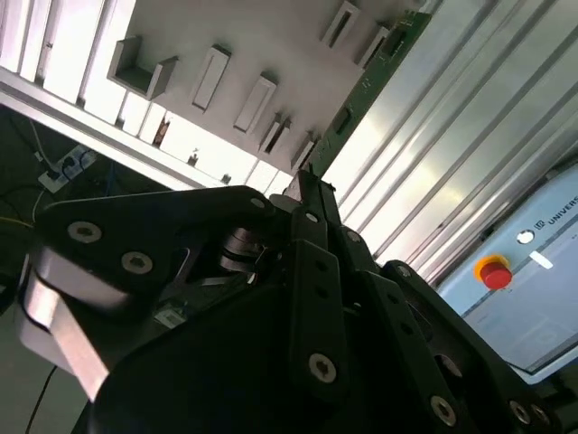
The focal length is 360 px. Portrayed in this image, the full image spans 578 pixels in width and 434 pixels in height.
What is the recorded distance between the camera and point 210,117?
0.344m

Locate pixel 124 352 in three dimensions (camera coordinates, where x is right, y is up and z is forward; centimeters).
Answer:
(-3.1, -2.6, 6.7)

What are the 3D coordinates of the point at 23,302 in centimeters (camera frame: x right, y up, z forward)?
(-5.8, -1.9, 7.8)

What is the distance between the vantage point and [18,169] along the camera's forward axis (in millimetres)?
1291

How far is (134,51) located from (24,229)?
57.95 inches

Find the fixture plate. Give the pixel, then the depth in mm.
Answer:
(263, 37), 308 mm

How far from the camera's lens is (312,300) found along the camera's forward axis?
0.264ft

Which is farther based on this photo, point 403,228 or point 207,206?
point 403,228

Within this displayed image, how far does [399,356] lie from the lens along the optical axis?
0.075m

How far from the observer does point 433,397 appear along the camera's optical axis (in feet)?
0.222

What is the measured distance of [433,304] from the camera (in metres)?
0.110

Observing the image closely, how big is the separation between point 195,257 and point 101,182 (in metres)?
1.366

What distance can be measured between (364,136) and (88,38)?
0.271 metres

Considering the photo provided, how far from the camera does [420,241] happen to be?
42.2 centimetres

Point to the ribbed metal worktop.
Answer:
(452, 136)

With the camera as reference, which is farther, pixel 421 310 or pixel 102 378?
pixel 421 310

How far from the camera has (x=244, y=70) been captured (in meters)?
0.322

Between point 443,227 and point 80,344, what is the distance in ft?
1.334

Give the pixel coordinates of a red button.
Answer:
(496, 272)

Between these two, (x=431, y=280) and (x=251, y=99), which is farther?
(x=431, y=280)
